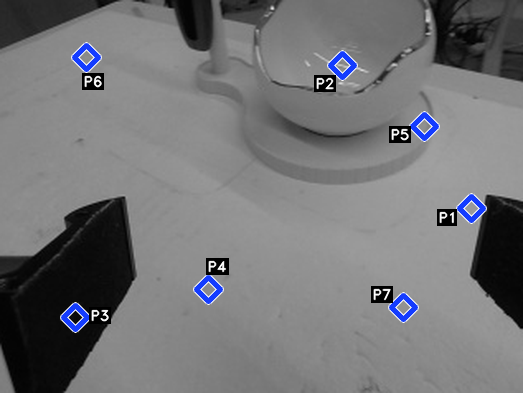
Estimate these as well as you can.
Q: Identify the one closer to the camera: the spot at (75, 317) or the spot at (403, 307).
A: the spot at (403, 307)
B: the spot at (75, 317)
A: B: the spot at (75, 317)
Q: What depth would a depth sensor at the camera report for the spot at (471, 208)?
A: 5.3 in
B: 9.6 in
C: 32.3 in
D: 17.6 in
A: B: 9.6 in
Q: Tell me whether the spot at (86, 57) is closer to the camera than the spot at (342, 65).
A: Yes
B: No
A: B: No
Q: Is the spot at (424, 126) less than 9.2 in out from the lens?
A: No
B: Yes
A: A: No
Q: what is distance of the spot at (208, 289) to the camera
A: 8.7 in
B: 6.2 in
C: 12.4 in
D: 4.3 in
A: A: 8.7 in
